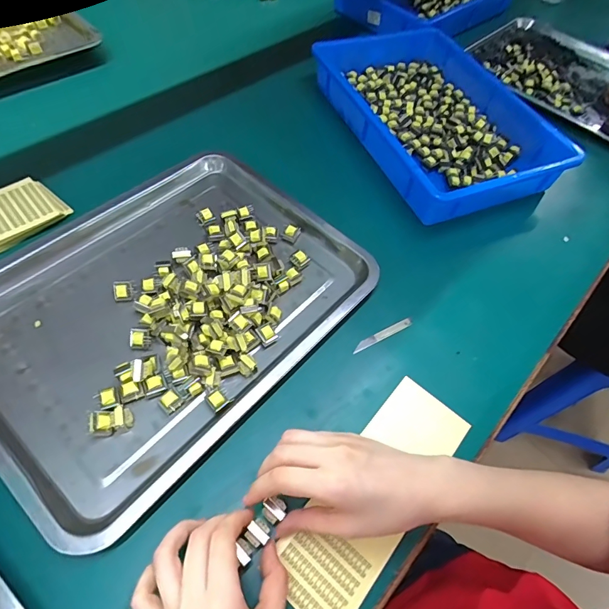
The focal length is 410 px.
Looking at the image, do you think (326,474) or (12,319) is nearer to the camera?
(326,474)

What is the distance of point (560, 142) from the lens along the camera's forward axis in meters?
0.553

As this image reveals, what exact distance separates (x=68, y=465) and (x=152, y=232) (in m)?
0.264

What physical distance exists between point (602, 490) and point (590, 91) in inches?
27.49

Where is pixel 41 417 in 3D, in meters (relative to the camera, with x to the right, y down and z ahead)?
(-0.230, 0.099, 0.357)

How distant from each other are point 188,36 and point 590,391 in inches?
40.05

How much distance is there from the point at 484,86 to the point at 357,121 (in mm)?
227

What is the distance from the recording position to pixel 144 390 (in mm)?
370

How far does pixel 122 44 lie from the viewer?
68.7cm

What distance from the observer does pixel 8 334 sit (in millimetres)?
393

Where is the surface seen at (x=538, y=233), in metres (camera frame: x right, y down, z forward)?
(0.318, -0.096, 0.555)

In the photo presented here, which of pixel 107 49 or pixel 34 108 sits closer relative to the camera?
pixel 34 108

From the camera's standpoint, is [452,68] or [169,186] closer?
[169,186]

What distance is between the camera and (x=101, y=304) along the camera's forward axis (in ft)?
1.398

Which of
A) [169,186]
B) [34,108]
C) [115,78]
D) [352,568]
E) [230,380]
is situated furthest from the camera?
[115,78]

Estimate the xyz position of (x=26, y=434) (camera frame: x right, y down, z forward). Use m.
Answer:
(-0.236, 0.110, 0.346)

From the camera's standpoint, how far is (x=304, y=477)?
0.286 m

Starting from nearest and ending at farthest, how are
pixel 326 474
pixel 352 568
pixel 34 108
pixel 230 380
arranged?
pixel 326 474, pixel 352 568, pixel 230 380, pixel 34 108

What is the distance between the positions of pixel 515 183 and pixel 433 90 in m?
0.233

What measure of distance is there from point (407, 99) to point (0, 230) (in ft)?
1.894

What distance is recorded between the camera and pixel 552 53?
2.395 ft

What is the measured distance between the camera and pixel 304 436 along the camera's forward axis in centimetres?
31.9

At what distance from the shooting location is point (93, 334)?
1.340ft
